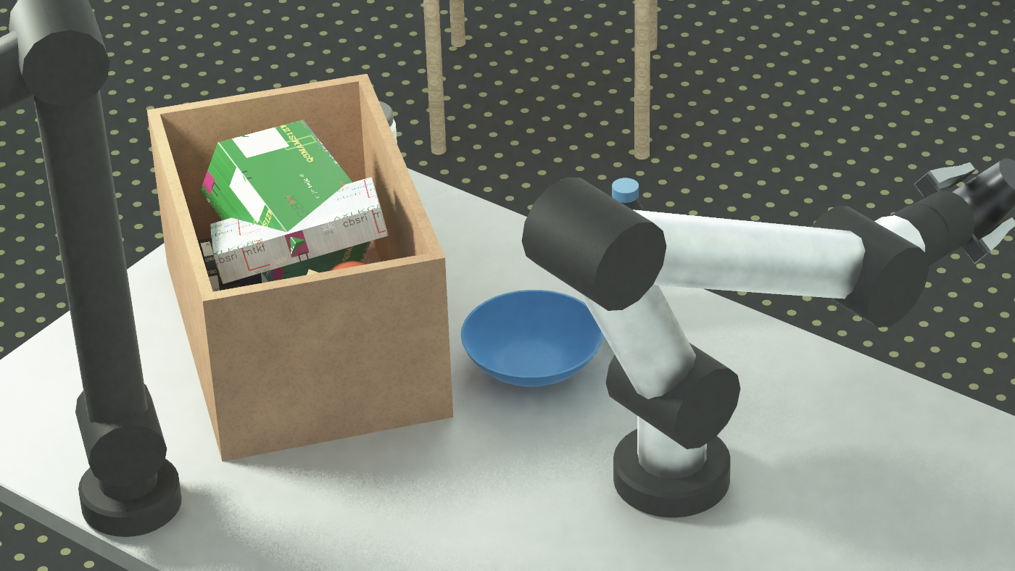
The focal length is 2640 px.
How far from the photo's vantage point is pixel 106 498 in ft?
9.115

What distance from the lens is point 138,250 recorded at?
15.439 ft

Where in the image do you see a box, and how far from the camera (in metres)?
(318, 230), 2.865 metres

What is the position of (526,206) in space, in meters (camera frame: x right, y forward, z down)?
(0.035, 4.781, -0.143)

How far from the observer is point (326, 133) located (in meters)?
3.106

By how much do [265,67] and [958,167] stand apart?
242.6 cm

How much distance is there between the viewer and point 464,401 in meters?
2.946

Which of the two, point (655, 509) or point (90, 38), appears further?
point (655, 509)

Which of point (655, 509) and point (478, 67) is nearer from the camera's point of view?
point (655, 509)

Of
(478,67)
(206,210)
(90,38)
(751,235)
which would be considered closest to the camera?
(90,38)

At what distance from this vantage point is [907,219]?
2843mm

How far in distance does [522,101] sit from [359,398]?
2.247 metres

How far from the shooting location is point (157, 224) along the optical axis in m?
4.768

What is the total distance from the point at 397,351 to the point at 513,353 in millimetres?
201

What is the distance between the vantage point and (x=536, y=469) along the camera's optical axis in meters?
2.850

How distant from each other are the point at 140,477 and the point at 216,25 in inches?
105.44

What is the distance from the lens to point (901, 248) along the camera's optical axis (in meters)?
2.751

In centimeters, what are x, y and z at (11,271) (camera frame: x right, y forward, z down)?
(-87.7, 466.5, -2.5)
